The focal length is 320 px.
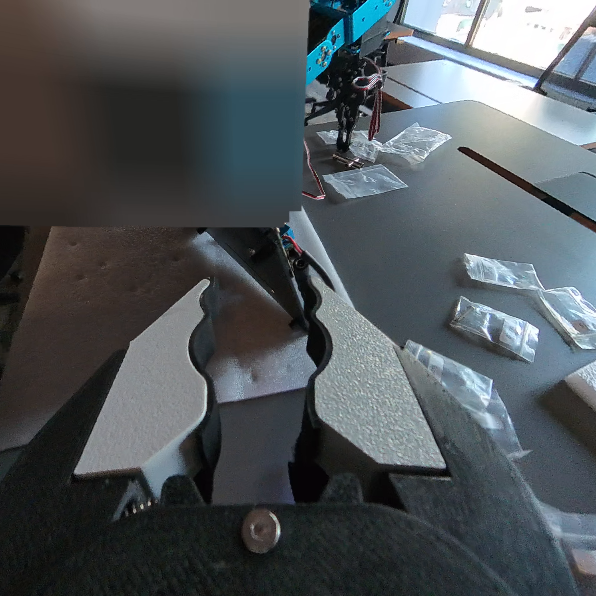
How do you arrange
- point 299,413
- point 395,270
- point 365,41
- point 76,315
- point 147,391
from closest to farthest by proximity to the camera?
point 147,391 < point 299,413 < point 76,315 < point 395,270 < point 365,41

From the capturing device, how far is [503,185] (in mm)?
449

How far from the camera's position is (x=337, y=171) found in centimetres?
45.5

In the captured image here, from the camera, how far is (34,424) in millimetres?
198

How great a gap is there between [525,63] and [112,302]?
14.240 ft

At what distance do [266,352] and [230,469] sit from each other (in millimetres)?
87

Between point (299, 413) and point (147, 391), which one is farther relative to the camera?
point (299, 413)

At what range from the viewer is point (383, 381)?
0.275ft

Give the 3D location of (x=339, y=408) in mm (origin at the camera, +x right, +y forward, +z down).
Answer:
(9, 75, 26)

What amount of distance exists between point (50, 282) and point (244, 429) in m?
0.231

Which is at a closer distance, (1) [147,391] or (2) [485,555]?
(2) [485,555]

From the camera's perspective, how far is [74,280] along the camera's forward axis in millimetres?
284

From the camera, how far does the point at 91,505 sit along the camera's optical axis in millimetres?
53

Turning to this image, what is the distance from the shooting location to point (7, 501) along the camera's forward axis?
5.2cm

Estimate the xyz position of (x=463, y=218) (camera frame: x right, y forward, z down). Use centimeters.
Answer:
(18.8, 39.4, -9.1)

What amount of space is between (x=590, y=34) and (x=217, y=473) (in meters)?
2.925

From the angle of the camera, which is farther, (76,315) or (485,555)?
(76,315)

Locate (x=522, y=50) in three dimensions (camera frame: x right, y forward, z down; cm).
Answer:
(207.5, 331.1, -230.7)

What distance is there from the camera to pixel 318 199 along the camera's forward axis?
15.80 inches

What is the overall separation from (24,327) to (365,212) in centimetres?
36.0

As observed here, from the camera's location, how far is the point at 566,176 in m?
0.476

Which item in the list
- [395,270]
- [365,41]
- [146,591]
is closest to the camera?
[146,591]

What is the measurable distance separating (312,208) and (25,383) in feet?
1.062
